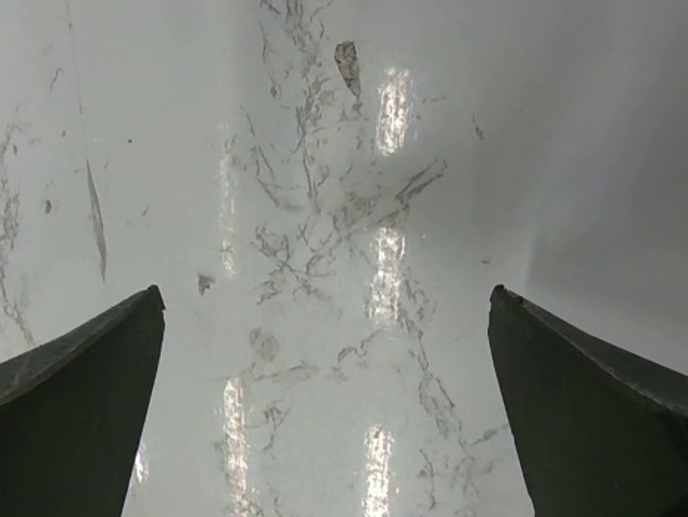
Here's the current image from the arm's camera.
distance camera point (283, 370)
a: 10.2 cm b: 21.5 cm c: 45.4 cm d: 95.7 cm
b
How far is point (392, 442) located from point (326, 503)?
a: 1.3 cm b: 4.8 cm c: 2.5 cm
b
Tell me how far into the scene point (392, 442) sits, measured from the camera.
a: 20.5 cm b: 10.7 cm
a
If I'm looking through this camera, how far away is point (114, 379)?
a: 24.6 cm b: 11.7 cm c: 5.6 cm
b
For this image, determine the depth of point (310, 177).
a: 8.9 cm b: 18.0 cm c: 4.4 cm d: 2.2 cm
b
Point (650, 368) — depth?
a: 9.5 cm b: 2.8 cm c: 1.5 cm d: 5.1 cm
a
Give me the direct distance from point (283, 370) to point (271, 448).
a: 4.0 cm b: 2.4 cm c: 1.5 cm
a
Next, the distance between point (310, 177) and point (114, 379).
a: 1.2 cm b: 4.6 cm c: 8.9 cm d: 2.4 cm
c
